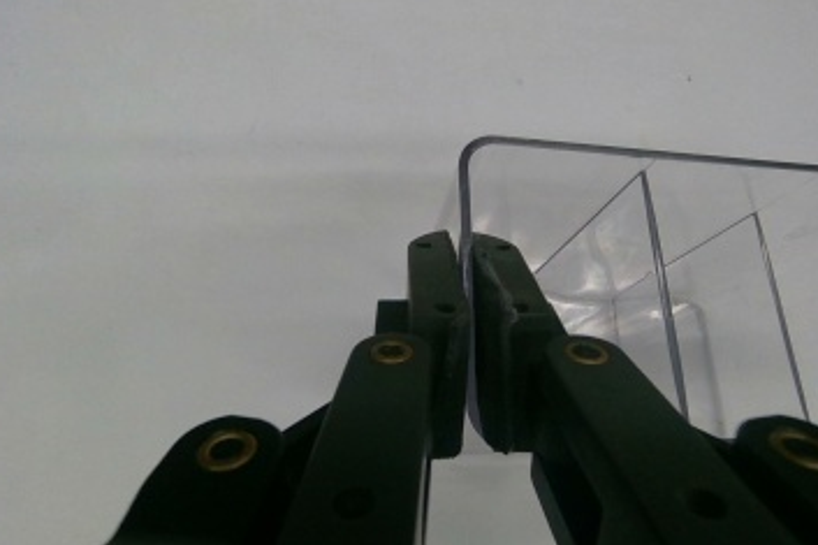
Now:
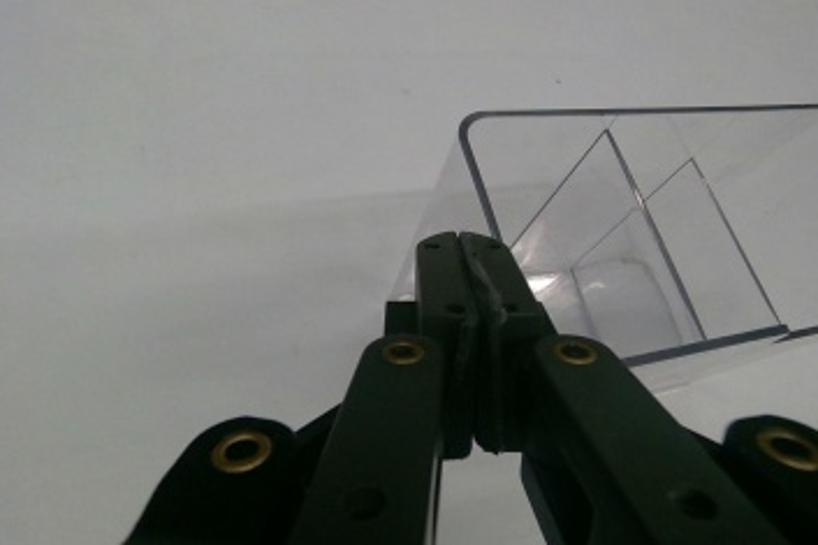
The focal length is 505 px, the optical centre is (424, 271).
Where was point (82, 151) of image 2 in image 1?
[196, 126]
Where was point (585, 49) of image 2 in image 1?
[725, 44]
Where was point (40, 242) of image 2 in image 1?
[155, 214]
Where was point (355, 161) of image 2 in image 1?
[455, 157]
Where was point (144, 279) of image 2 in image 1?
[243, 261]
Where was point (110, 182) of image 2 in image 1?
[219, 159]
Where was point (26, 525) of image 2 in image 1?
[132, 473]
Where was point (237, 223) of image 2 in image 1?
[332, 214]
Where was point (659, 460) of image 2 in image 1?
on the gripper
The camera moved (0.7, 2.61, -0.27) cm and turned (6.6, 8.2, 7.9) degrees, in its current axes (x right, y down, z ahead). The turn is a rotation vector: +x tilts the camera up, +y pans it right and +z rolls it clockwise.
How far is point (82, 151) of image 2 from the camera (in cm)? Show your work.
In image 1: (196, 126)
Lens distortion: small
Without the rotation = (196, 126) rotated by (-6.6, -8.2, -7.9) degrees = (94, 217)
Parallax in y = 217 - 151 = 66 px
Pixels from centre = 217 - 271 = -54 px
Depth = (focal length × move down - pixels from centre × move ahead) / parallax = (505 × 2.61 - (-54) × (-0.27)) / 66 = (1318.05 - 14.58) / 66 = 1303.47 / 66 = 19.7 cm
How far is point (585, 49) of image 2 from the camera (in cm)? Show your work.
In image 1: (725, 44)
Lens distortion: small
Without the rotation = (725, 44) rotated by (-6.6, -8.2, -7.9) degrees = (598, 93)
Parallax in y = 93 - 49 = 44 px
Pixels from centre = 93 - 271 = -178 px
Depth = (focal length × move down - pixels from centre × move ahead) / parallax = (505 × 2.61 - (-178) × (-0.27)) / 44 = (1318.05 - 48.06) / 44 = 1269.99 / 44 = 28.9 cm
